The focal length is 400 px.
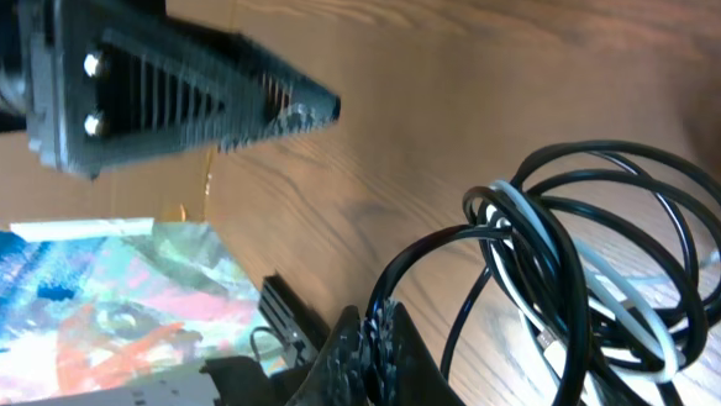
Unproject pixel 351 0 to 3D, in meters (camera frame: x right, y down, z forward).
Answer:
(-0.011, -0.244, 0.476)

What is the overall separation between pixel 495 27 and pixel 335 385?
335mm

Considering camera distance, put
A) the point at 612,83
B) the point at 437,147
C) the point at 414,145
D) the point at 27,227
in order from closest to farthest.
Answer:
1. the point at 612,83
2. the point at 437,147
3. the point at 414,145
4. the point at 27,227

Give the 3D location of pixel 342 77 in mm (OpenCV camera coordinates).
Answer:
(-22, -155, 491)

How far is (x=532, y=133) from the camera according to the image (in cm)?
30.2

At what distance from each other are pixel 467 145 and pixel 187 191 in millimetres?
704

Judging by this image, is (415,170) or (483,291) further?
(415,170)

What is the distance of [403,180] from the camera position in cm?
41.2

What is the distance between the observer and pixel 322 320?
53.3cm

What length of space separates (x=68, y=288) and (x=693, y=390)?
3.214ft

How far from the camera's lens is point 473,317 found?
0.346m

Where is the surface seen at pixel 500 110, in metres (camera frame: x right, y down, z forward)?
(0.114, -0.075, 0.322)

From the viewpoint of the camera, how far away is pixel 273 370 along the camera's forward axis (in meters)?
0.543

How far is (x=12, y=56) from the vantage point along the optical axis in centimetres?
18.7

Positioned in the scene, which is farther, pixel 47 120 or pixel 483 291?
pixel 483 291

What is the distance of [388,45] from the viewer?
42.6cm

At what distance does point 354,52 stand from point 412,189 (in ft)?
0.618

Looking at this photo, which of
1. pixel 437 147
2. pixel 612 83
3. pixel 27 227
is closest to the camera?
pixel 612 83

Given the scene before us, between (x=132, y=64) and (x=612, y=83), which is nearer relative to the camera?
(x=132, y=64)

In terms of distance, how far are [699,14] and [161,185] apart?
869 millimetres

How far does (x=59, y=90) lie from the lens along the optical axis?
136mm

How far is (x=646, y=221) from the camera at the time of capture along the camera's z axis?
0.804 ft

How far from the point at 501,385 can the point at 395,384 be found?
31.1 cm
